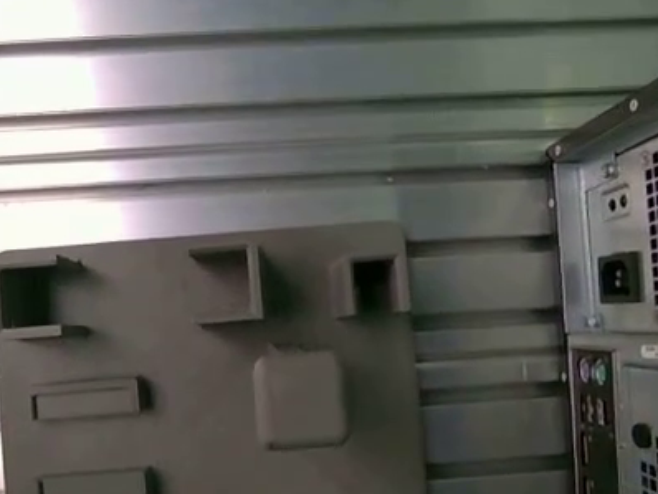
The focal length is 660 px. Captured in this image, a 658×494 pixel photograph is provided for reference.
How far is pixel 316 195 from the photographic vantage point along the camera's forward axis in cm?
35.8

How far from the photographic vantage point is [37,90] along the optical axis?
35.0 cm

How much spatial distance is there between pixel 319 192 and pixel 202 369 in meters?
0.113

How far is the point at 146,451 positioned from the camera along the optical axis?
12.75 inches

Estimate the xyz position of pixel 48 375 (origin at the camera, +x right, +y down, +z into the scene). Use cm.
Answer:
(-14.5, 6.6, 32.4)

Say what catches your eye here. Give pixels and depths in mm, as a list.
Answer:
- grey plastic tray (200, 465): 326 mm

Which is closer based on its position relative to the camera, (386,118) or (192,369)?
(192,369)

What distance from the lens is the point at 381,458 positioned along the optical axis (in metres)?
0.338

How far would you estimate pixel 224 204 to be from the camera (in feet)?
1.154

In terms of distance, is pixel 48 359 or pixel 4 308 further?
pixel 48 359

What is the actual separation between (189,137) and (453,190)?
146mm

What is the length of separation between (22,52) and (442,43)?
0.751 feet

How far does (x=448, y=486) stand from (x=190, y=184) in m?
0.213

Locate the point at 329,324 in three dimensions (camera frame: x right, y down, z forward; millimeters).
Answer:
(0, 41, 343)

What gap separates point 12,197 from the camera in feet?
1.124

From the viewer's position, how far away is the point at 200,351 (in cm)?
33.3

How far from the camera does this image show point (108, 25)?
0.358 metres
